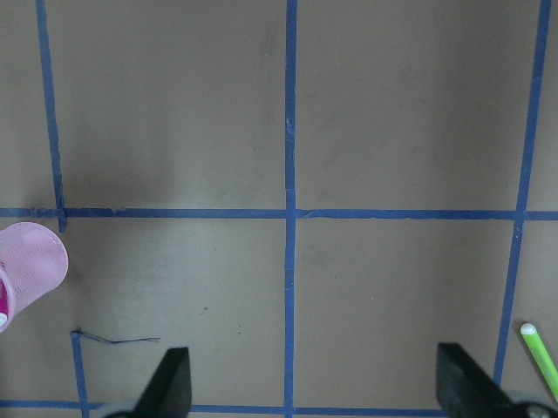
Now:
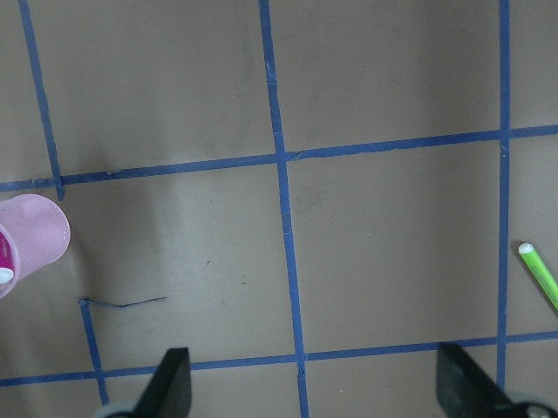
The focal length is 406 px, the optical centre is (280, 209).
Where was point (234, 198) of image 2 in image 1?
[239, 249]
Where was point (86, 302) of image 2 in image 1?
[78, 335]
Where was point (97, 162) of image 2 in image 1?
[103, 198]
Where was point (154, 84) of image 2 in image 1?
[170, 128]
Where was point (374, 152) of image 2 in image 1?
[386, 219]
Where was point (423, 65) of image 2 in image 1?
[446, 138]
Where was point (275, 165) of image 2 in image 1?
[284, 220]
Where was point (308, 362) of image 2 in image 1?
[295, 415]
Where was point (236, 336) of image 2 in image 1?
[226, 383]
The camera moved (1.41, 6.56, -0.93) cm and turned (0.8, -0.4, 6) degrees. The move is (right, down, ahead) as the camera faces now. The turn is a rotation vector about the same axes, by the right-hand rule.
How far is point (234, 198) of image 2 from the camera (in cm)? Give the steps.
Match in image 1: (239, 249)
Lens distortion: small
With the camera's turn undone = (239, 249) rotated by (-0.8, 0.4, -6) degrees = (247, 259)
Disparity in y = 259 - 198 = 61 px
Pixels from centre = 259 - 209 = 50 px
Depth = (focal length * move down - pixels from centre * move ahead) / disparity = (406 * 6.56 - 50 * (-0.93)) / 61 = (2663.36 - (-46.5)) / 61 = 2709.86 / 61 = 44.4 cm
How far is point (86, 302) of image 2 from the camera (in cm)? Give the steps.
Match in image 1: (78, 335)
Lens distortion: small
With the camera's turn undone = (78, 335) rotated by (-0.8, 0.4, -6) degrees = (95, 361)
Disparity in y = 361 - 302 = 59 px
Pixels from centre = 361 - 209 = 152 px
Depth = (focal length * move down - pixels from centre * move ahead) / disparity = (406 * 6.56 - 152 * (-0.93)) / 59 = (2663.36 - (-141.36)) / 59 = 2804.72 / 59 = 47.5 cm
